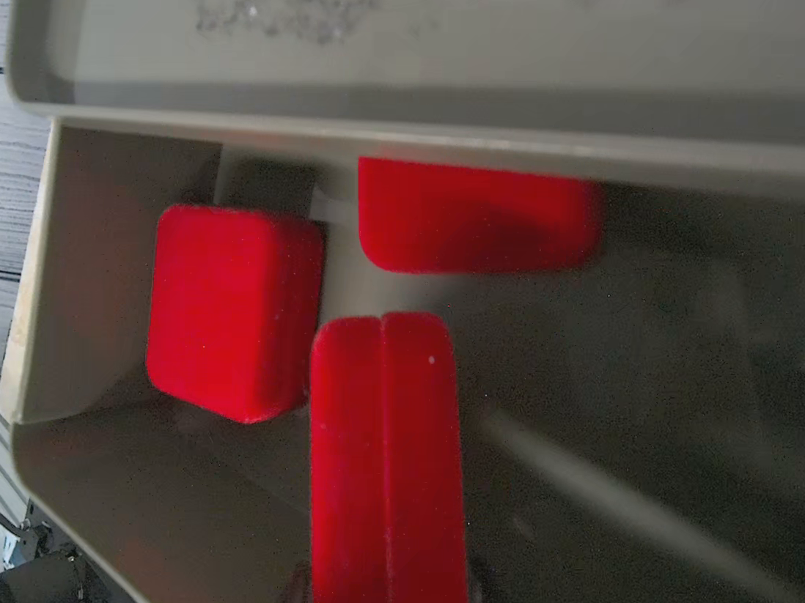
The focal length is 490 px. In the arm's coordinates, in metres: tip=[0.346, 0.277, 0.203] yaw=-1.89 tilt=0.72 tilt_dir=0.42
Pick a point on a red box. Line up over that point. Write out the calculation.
Red box: at (386, 470)
Spot straight below the gripper: (458, 512)
Error right in the picture ≈ 0.012 m, ignoring height (the point only appears left of the landing spot because of the viewpoint)
Error up in the picture ≈ 0.025 m
Picture right, in the arm's axes = (cos(yaw), sin(yaw)) = (cos(-1.89), sin(-1.89)) = (-0.314, -0.949)
Picture up, in the arm's axes = (-sin(yaw), cos(yaw)) = (0.949, -0.314)
Move = error right × picture right + error up × picture up = 0.012 × (-0.314, -0.949) + 0.025 × (0.949, -0.314) = (0.020, -0.019) m
Target = tip + move = (0.346, 0.277) + (0.020, -0.019) = (0.366, 0.258) m
Distance to move = √(0.020² + (-0.019)²) = 0.028 m
Already lined up (within 0.02 m)? 0.028 ≥ 0.02, so no
